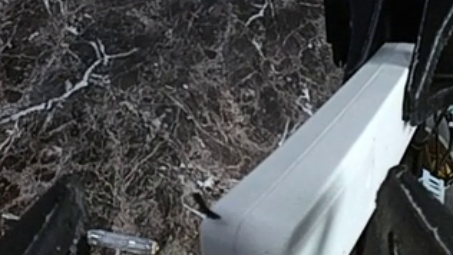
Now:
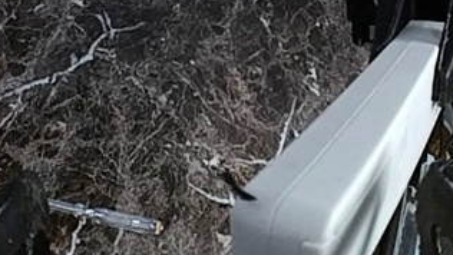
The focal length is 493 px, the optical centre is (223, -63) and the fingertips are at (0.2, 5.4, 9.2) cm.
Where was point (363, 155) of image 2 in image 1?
[325, 174]
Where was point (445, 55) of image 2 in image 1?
[414, 76]
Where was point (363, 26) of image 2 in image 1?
[342, 49]
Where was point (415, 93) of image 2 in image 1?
[381, 115]
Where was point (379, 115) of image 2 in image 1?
[344, 136]
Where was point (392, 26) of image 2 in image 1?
[364, 50]
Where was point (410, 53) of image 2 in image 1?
[381, 76]
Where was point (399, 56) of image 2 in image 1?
[369, 79]
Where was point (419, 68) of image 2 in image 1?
[387, 90]
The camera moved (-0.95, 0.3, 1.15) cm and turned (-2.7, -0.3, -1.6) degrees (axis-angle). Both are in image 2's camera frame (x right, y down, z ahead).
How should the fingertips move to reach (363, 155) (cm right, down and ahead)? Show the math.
In image 1: (325, 174)
Lens distortion: too large to triangulate
Depth by eye ≈ 9.1 cm
Right of the camera ≈ 2.8 cm
Down from the camera ≈ 4.4 cm
From the fingertips = (right, down, depth) - fingertips = (2.8, 4.4, 9.1) - (0.2, 5.4, 9.2) = (2.6, -1.0, -0.1) cm
Would closing now pinch that exact spot? maybe
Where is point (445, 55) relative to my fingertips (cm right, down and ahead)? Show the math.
In image 1: (414, 76)
Lens distortion: too large to triangulate
Depth by eye ≈ 15.6 cm
Right of the camera ≈ 7.7 cm
Down from the camera ≈ 4.1 cm
From the fingertips = (right, down, depth) - fingertips = (7.7, 4.1, 15.6) - (0.2, 5.4, 9.2) = (7.5, -1.3, 6.4) cm
Would closing now pinch that exact spot? no
